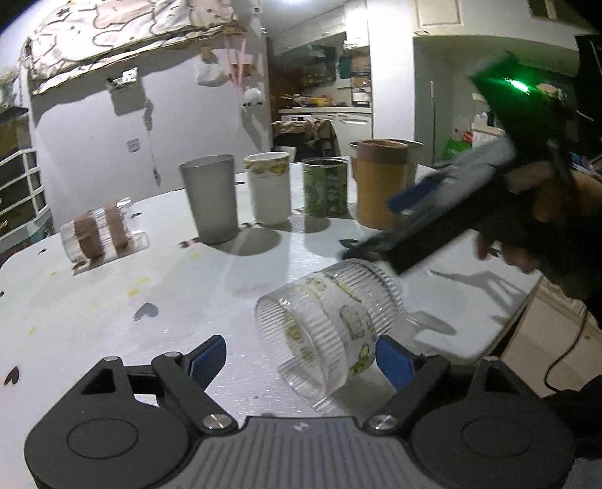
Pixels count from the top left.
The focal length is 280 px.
In this picture, how far from the camera is the point at <514, 390>? No need to be exact. Say it as you would aloud.
Answer:
Seven centimetres
From where this photo was taken, how far away is the point at <183, 146>? No need to be exact. Say it as you would aloud.
Answer:
One hundred ten centimetres
Compared with the point at <169, 345>, is the point at <93, 199> farther from the camera? Answer yes or no.
Answer:
Yes
Tell me the distance between the camera and the point at <189, 123>. No need to be exact. Say it as you would aloud.
Answer:
One hundred six centimetres
The point at <118, 223> further away than the point at <465, 90>? Answer yes or no.
Answer:
No
For the log: distance between the point at <93, 199> and the point at <118, 223>? No need to be exact. Say it as you would aloud.
Answer:
Ninety-four centimetres
Distance, the point at <514, 390> to the point at <189, 123>? No need to be exact. Say it as you would aloud.
Answer:
One hundred thirty-five centimetres
